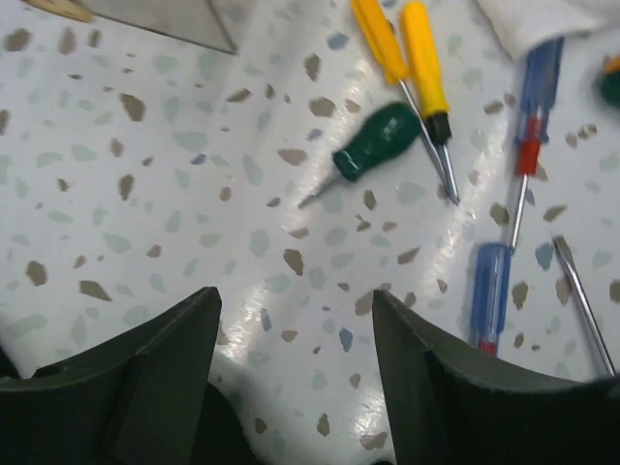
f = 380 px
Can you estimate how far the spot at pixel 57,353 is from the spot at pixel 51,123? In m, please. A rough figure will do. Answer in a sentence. The spot at pixel 57,353 lies at a distance from the spot at pixel 51,123 of about 0.17 m.
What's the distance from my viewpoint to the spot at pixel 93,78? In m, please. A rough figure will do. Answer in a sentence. The distance between the lens and the spot at pixel 93,78 is 0.28 m.
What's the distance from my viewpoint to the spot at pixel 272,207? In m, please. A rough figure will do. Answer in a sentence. The camera sees the spot at pixel 272,207 at a depth of 0.27 m.
